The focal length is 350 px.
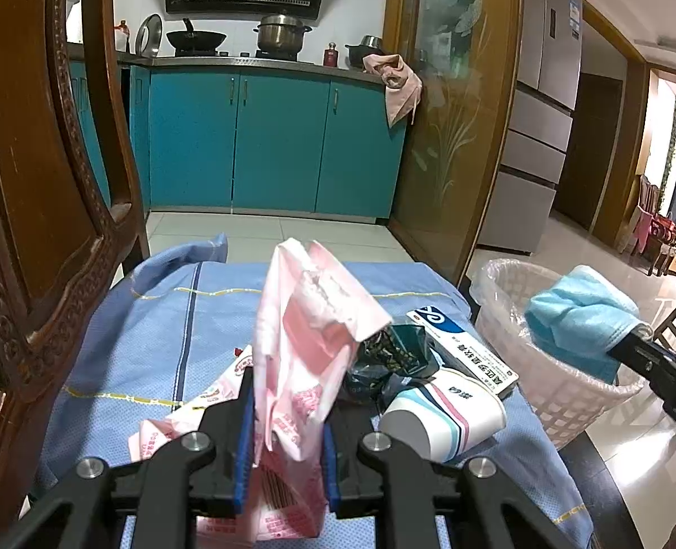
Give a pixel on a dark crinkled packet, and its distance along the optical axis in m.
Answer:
(387, 351), 0.255 m

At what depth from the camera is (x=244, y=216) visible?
5.583 feet

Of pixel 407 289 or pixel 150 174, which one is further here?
pixel 150 174

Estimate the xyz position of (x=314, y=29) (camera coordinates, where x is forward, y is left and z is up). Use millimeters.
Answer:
(1707, 80, 1474)

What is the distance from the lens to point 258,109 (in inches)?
57.40

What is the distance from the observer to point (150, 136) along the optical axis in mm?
1376

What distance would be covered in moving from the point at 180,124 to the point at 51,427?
1.563m

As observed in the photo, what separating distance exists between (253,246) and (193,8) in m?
1.478

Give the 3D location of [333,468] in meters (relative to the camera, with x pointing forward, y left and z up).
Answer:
(0.068, 0.000, -0.042)

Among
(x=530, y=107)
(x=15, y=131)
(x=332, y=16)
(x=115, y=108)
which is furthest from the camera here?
(x=332, y=16)

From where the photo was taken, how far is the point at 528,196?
1807 millimetres

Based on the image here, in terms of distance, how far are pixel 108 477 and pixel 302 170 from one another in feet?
5.601

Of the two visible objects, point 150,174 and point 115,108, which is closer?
point 115,108

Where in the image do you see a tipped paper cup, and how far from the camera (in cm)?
[443,421], 21.2 cm

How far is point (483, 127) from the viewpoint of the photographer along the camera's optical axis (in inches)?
43.36

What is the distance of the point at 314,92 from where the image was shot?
147.1cm

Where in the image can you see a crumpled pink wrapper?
(306, 355)

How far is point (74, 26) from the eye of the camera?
59.4cm

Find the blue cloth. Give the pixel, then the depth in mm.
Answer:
[162,338], 296 mm

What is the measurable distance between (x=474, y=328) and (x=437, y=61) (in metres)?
1.490

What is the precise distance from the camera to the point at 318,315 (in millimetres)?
104
